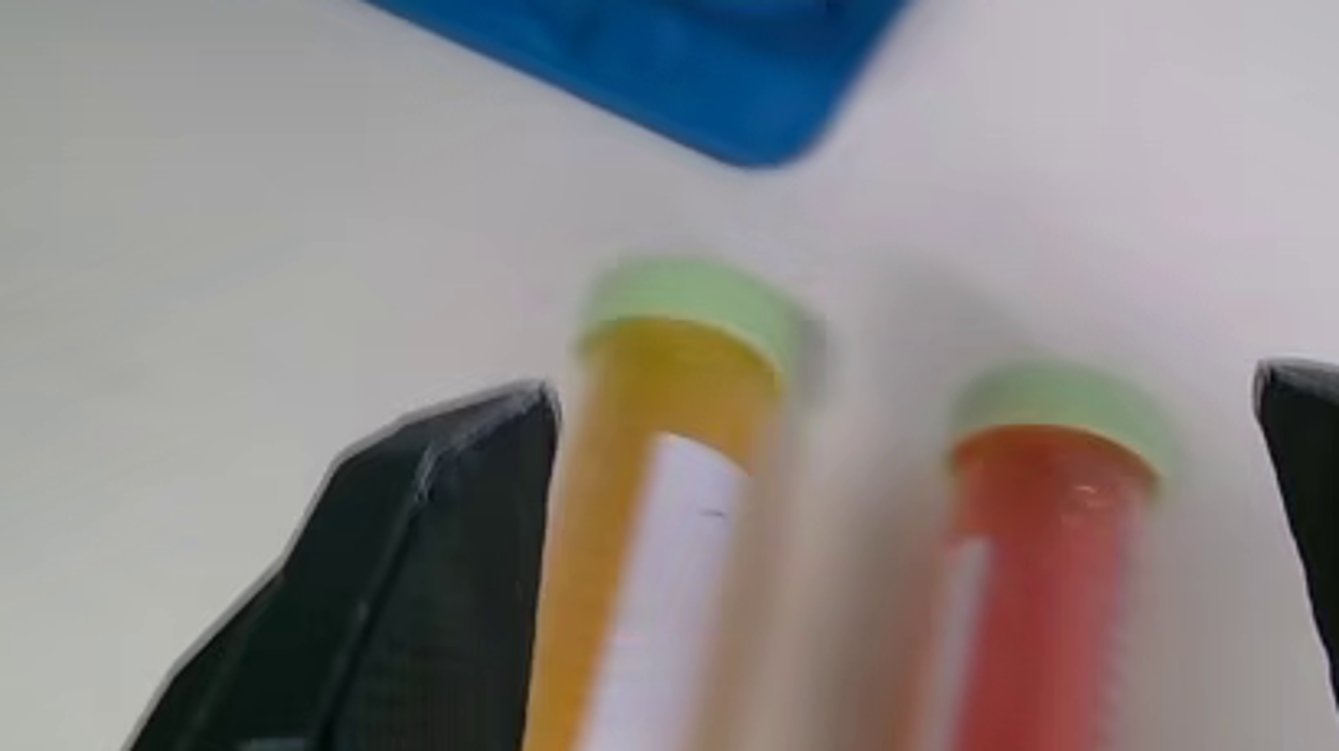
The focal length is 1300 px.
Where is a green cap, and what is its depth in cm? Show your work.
Pixel: (1069, 396)
Opposite edges: (960, 395), (1169, 432)
Size in the image = √((1169 - 960)² + (432 - 395)²) = 212 px
Actual size ≈ 3.4 cm
Depth = focal length × actual size / size in the image = 1300 × 3.4 / 212 = 20.8 cm
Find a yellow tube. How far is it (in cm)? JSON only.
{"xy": [690, 341], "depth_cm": 19.5}
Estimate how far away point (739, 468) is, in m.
0.191
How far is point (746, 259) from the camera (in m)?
0.235
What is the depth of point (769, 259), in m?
0.236
